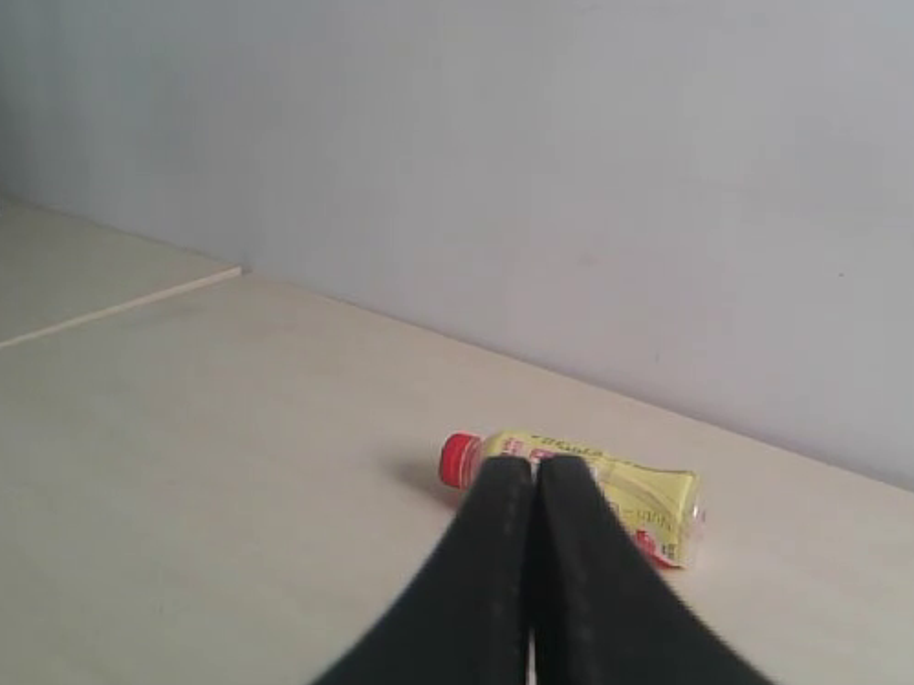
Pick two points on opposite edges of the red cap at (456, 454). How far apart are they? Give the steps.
Physical size ≈ 4.0 cm
Opposite edges: (447, 482), (464, 432)
Size in pixels = √((464 - 447)² + (482 - 432)²) = 53 px
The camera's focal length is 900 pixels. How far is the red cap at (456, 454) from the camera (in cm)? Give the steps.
Distance from the camera = focal length × physical size / size in pixels = 900 × 4.0 / 53 = 67.9 cm
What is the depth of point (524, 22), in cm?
84.7
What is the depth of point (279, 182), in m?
1.097
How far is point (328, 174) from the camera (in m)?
1.050
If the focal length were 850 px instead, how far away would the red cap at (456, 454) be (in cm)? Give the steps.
Distance from the camera = focal length × physical size / size in pixels = 850 × 4.0 / 53 = 64.2 cm
